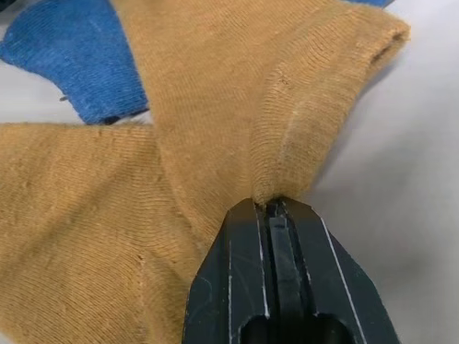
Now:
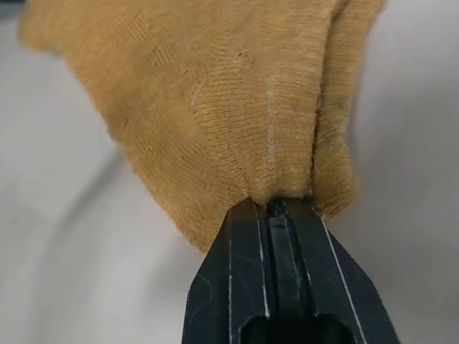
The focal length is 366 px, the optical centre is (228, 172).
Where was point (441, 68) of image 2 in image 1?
hidden
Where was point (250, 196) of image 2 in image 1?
moved
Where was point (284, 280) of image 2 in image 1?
on the gripper
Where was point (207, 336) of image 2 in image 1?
on the gripper
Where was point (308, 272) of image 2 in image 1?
on the gripper
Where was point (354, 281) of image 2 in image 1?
on the gripper
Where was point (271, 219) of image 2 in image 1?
on the gripper
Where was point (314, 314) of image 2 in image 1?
on the gripper
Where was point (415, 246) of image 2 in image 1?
out of view
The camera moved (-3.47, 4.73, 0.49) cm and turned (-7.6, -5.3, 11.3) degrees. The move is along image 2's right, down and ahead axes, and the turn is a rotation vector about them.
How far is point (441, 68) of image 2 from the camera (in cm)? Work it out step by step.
Same point in image 1: hidden, so can't triangulate
Estimated depth: about 10.0 cm
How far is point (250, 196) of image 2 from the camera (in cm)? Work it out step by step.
Same point in image 1: it moved, so can't triangulate
Estimated depth: about 9.1 cm
